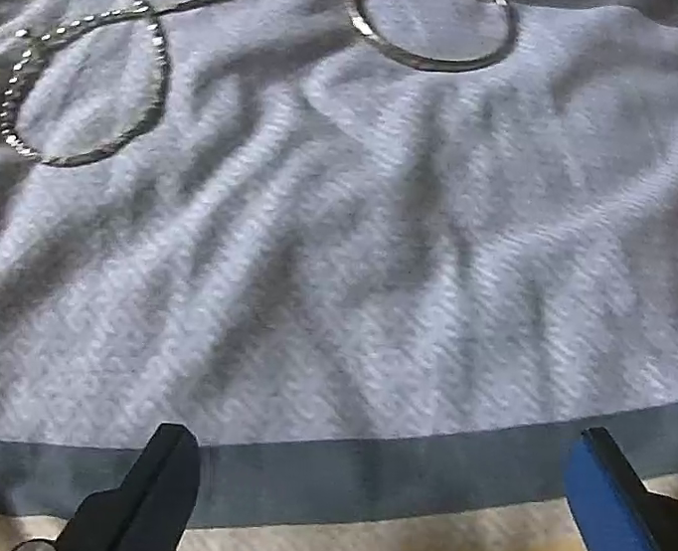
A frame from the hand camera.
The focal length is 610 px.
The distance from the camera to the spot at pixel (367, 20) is 225 mm.
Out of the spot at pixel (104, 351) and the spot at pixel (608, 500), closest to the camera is the spot at pixel (608, 500).
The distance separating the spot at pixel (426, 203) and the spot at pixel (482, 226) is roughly 20 mm.
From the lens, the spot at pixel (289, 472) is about 164 mm away.
